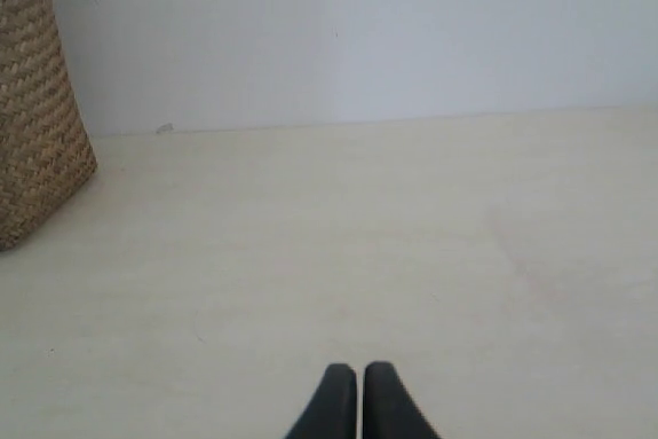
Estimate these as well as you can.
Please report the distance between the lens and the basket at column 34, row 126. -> Around 0.457 m.
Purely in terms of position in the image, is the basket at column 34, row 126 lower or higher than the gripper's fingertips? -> Higher.
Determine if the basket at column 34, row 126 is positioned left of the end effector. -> Yes.
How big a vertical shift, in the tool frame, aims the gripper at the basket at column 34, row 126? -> Up: 0.006 m.
